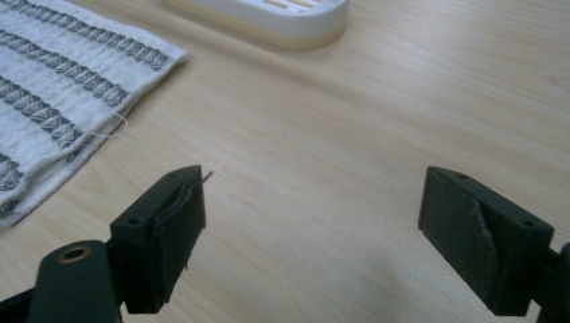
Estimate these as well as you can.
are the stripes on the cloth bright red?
No, they're grey.
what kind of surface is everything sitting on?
It's a light surface with a wood-grain look.
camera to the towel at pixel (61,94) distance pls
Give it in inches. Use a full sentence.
The picture puts the towel at pixel (61,94) at a depth of 7 in.
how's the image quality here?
A bit soft and grainy.
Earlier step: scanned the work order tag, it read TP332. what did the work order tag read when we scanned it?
The work order tag read TP332.
